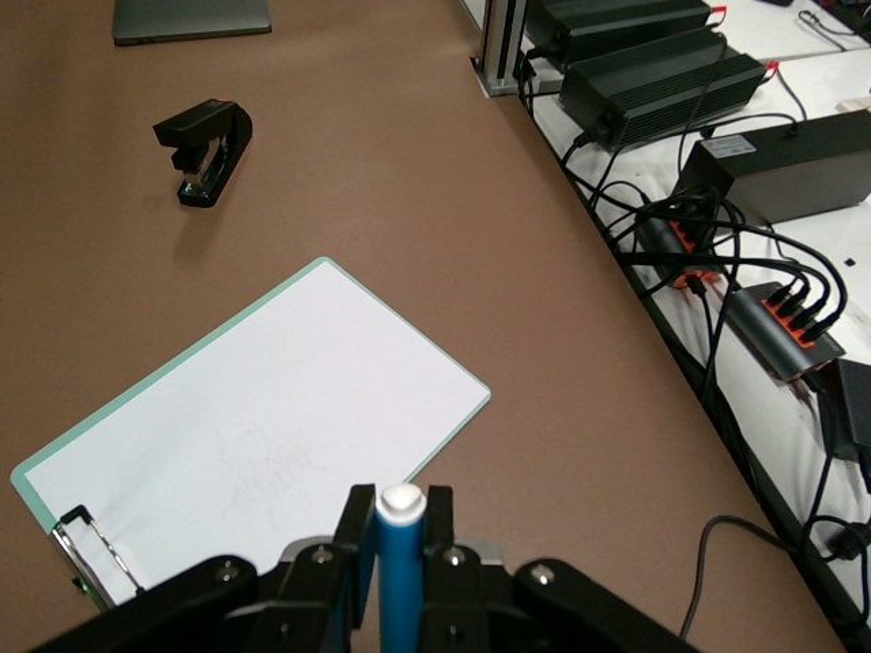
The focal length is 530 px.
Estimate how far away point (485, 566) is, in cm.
12.1
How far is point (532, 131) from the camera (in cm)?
66.5
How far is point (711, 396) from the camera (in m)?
0.470
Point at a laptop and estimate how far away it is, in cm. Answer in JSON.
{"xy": [143, 21], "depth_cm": 74.1}
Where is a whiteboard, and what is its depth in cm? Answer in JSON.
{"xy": [234, 452], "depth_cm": 41.0}
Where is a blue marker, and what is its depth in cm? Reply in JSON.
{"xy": [400, 506], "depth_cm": 14.8}
